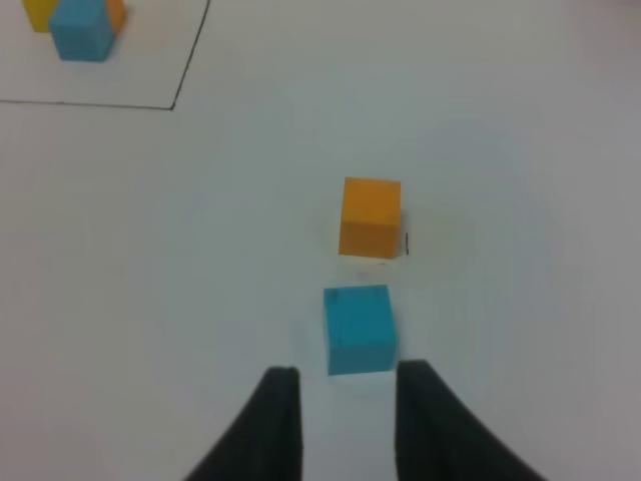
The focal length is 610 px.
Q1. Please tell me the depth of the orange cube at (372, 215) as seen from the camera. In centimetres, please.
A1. Maybe 40.5 centimeters.

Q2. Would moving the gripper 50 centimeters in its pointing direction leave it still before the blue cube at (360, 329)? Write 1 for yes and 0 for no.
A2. 0

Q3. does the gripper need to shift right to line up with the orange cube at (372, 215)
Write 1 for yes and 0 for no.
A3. 1

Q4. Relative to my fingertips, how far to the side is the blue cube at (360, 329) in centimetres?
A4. Around 2.6 centimeters to the right.

